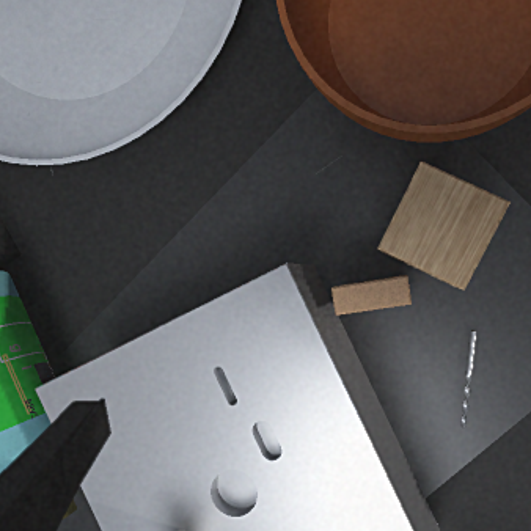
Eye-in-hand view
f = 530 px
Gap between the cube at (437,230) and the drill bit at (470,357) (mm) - 24 millimetres
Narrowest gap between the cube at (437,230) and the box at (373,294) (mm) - 5 millimetres
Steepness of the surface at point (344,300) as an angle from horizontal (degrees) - 0 deg
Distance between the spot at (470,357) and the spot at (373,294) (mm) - 77 millimetres
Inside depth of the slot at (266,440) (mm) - 7 millimetres
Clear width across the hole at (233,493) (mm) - 21 millimetres
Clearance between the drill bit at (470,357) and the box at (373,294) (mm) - 35 millimetres
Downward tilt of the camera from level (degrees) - 75 deg
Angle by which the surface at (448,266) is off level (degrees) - 0 deg
